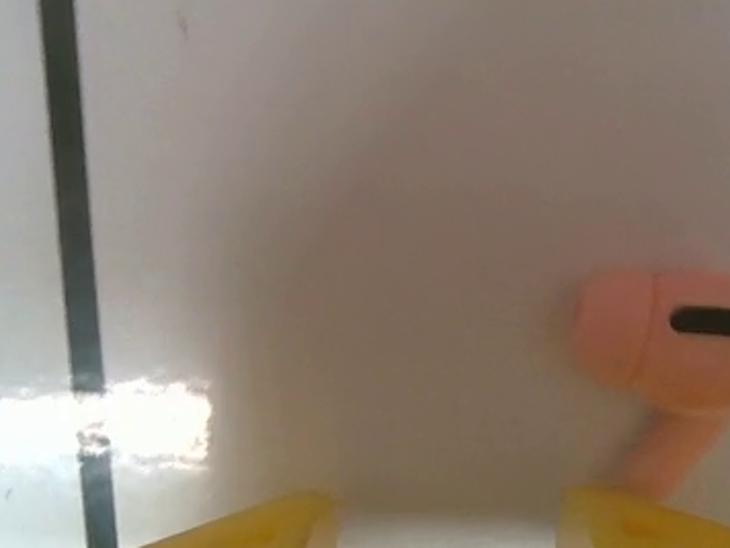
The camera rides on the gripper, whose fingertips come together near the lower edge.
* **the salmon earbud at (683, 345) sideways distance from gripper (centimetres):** right 2.7
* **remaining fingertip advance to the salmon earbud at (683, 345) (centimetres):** 0.8
